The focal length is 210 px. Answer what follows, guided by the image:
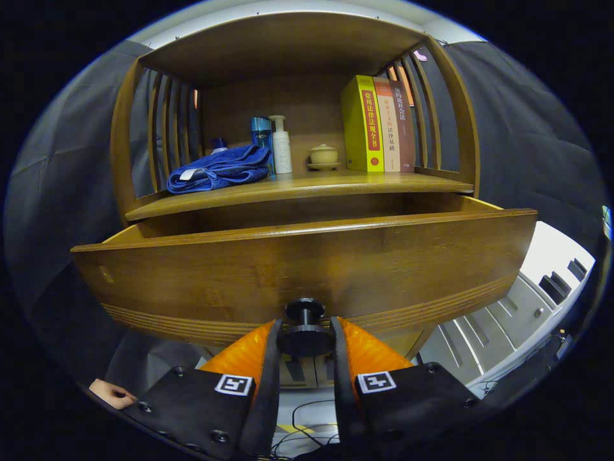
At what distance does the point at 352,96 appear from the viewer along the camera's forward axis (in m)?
0.389

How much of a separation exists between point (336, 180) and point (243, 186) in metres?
0.140

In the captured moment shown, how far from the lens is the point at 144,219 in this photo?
0.253m

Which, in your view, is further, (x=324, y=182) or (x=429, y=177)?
(x=429, y=177)

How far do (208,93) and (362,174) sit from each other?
0.556 metres

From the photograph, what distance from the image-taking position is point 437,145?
30.7cm

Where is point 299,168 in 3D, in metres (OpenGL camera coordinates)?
(-0.020, 0.199, -0.558)

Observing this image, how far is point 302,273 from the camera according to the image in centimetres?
13.8

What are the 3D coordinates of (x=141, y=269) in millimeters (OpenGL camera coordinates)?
(-138, -35, -131)

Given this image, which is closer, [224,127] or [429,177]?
[429,177]

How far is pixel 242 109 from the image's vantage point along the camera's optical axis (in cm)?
48.7

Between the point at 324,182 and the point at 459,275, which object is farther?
the point at 324,182

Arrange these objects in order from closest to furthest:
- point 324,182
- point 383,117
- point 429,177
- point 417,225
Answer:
point 417,225
point 324,182
point 429,177
point 383,117

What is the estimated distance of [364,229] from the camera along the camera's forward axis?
0.128 meters

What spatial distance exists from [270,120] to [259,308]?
1.689ft

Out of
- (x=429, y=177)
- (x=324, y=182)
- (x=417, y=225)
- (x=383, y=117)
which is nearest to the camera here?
(x=417, y=225)

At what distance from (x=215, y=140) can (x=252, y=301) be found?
1.733 ft

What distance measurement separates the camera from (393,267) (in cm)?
13.9

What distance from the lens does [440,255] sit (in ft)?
0.444

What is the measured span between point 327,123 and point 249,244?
1.756 ft

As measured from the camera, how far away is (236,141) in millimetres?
523

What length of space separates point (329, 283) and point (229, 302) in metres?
0.078

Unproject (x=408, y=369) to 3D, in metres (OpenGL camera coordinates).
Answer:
(0.043, -0.066, -0.061)
